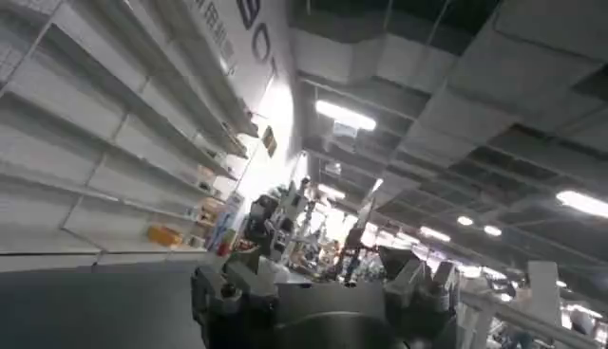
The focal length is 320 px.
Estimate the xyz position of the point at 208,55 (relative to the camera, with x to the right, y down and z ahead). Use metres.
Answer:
(-0.786, -0.990, 2.476)

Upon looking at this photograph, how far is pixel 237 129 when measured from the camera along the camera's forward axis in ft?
13.967

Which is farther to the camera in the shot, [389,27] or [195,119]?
[389,27]

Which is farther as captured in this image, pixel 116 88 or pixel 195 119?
pixel 195 119

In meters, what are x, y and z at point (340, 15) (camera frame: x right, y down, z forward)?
(0.480, -2.423, 4.595)

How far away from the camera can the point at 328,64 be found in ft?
17.198

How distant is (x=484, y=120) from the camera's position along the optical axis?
4.476m

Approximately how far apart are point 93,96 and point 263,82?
3.039m

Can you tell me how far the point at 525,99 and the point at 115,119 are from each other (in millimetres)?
4168

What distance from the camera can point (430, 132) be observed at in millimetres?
5638

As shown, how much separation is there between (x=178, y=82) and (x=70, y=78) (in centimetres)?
75.2

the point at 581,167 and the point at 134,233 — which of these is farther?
the point at 581,167

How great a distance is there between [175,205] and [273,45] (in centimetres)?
260.4

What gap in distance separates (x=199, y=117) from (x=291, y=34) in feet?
8.631

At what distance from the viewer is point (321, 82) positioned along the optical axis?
5.950 metres

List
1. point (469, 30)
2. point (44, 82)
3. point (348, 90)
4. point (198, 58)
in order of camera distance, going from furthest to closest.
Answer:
point (348, 90), point (469, 30), point (198, 58), point (44, 82)

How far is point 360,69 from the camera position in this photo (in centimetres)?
519.7

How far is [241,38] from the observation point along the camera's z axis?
3517 mm

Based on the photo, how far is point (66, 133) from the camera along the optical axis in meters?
1.759

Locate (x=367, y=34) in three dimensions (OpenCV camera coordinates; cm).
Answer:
(84.5, -208.2, 446.4)

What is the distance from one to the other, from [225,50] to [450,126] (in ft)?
12.089

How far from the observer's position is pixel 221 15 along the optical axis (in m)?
2.965

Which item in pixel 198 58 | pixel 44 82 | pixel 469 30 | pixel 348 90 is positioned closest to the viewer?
pixel 44 82
